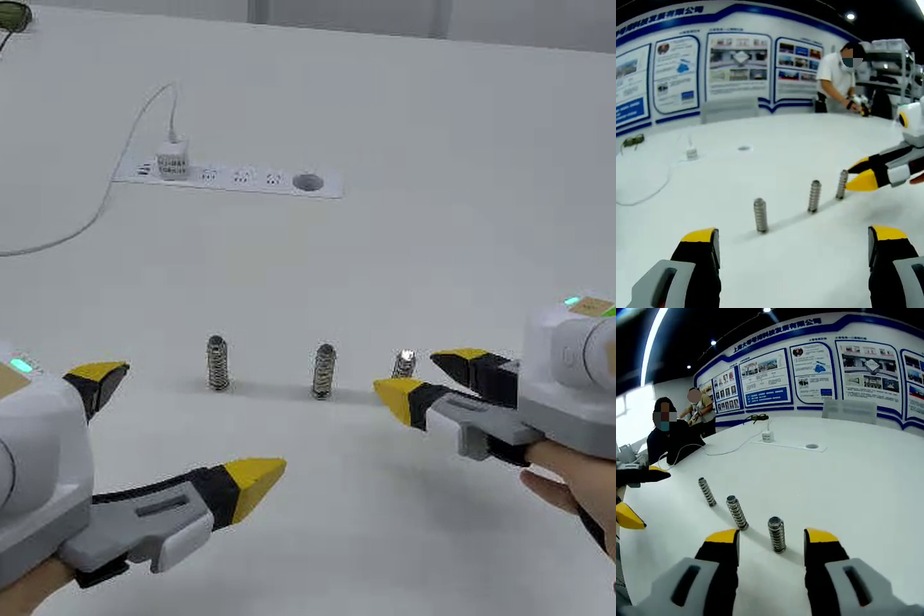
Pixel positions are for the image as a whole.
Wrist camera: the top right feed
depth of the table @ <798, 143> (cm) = 54.5
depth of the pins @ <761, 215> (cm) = 18.4
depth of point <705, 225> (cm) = 21.0
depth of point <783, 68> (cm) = 214.6
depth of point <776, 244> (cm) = 17.8
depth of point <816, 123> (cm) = 87.1
